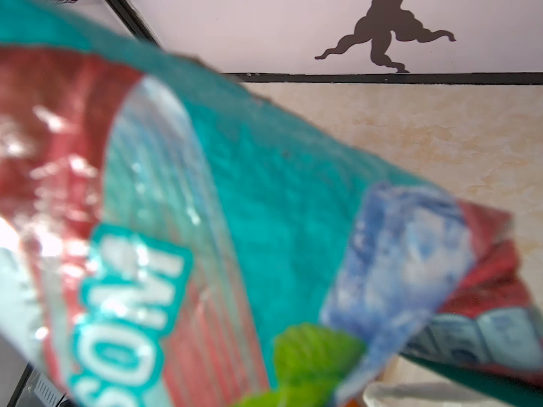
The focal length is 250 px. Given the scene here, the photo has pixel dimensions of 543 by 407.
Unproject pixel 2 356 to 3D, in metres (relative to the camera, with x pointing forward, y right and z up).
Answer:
(0.528, -0.619, -0.331)

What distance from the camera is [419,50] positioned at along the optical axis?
0.521m

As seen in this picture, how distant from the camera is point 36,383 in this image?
0.544 metres

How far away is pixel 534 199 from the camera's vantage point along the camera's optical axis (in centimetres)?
42.0

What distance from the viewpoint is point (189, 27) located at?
60.6 centimetres

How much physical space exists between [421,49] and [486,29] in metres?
0.092

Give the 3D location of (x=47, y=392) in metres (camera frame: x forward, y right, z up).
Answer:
(0.528, -0.498, -0.394)

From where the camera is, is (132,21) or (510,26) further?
(132,21)

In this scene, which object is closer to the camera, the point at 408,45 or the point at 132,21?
the point at 408,45

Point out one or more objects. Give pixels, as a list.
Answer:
- packet (204,210)

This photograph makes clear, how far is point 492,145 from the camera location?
1.505 feet

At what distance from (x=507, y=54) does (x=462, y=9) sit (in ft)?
0.401

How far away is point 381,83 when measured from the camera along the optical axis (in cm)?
57.0

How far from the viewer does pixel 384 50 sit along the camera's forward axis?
539 millimetres

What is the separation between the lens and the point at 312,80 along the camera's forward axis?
623 millimetres

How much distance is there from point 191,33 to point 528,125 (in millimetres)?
711

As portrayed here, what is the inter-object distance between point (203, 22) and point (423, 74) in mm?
508

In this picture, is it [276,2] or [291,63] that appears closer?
[276,2]
